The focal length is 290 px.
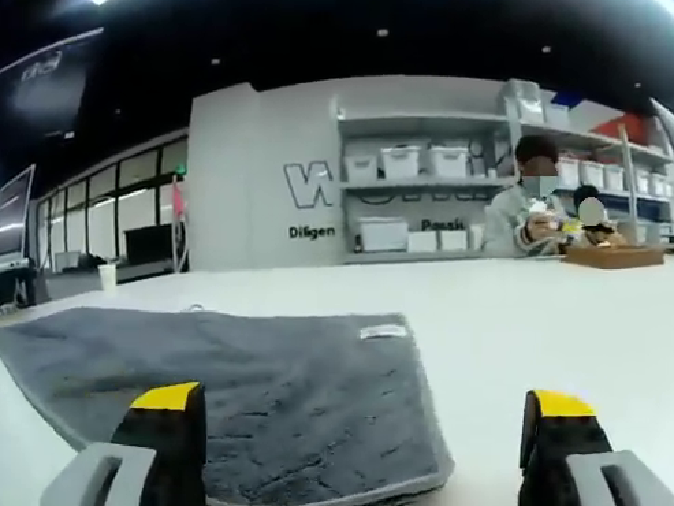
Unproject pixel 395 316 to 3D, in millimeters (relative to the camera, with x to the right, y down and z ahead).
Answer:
(76, 83, 367)

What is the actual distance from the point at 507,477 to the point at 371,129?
8.557ft

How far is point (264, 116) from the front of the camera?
2829 millimetres

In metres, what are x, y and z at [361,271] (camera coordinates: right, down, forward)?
(0.078, 0.058, 0.914)

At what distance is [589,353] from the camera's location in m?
0.20

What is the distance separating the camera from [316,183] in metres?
2.84

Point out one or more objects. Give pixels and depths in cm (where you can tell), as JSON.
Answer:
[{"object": "person", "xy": [525, 214]}, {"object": "wooden tray", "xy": [604, 255], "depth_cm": 57.8}, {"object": "small white label", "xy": [380, 331], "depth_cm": 32.0}, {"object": "towel", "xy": [230, 378]}]

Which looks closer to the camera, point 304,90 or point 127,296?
point 127,296

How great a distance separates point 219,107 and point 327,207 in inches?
67.71

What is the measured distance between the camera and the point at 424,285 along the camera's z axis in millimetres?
630

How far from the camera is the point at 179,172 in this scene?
348.8 cm

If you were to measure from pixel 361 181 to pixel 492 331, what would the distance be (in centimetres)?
212.4

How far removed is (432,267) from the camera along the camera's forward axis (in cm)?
89.9

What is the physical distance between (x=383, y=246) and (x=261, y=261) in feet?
4.22

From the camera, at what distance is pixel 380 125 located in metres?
2.28

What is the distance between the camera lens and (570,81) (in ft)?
6.96

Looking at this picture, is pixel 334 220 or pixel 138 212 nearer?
pixel 334 220

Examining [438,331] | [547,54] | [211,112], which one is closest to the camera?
[438,331]
